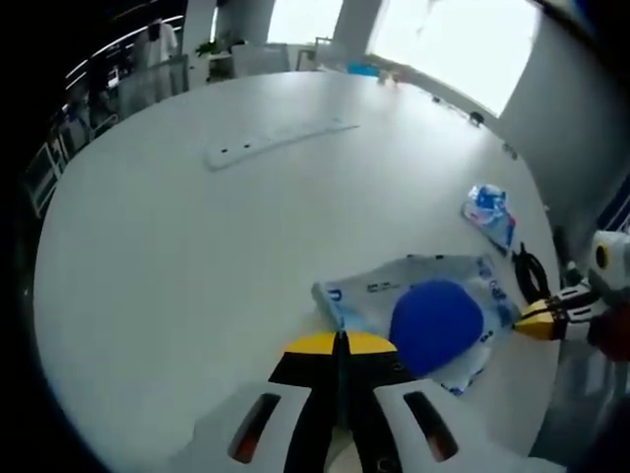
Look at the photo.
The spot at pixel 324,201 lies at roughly 8.8 inches from the camera.
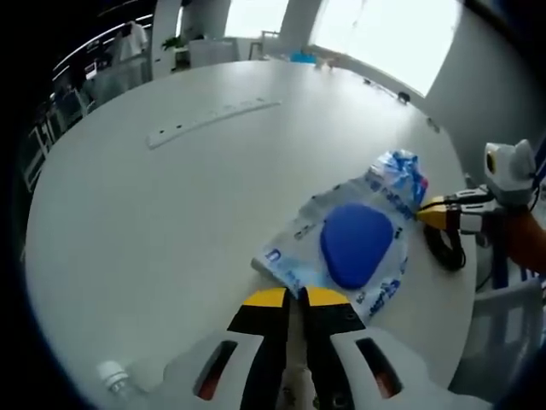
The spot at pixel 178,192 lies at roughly 7.0 inches from the camera.
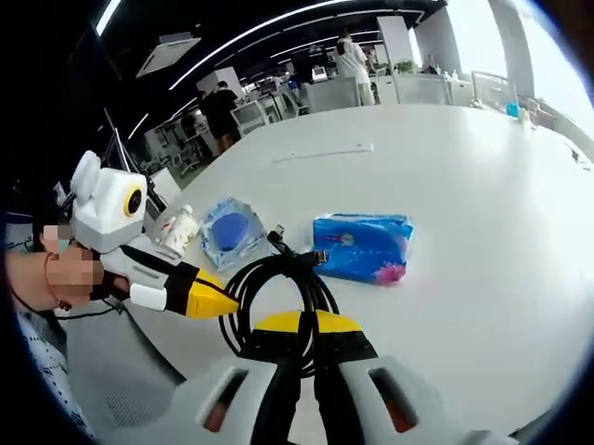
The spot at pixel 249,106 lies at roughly 93.1 inches from the camera.
